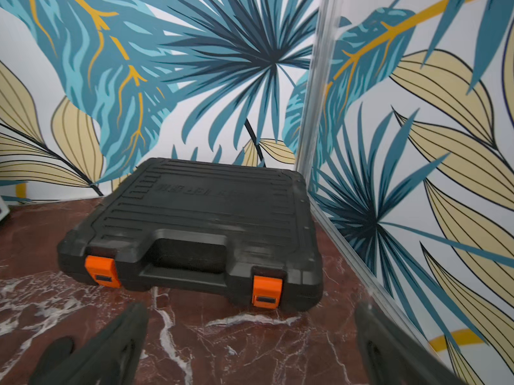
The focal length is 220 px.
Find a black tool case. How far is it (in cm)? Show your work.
Location: (206, 213)
Edge pixels: (90, 214), (317, 244)
Size in pixels = √((317 − 90)² + (244 − 214)²) = 229 px
Physical size ≈ 35.1 cm
Distance = focal length × physical size / size in pixels = 220 × 35.1 / 229 = 33.7 cm
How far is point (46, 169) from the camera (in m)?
0.48
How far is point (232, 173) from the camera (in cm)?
46.0
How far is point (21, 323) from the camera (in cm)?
28.3
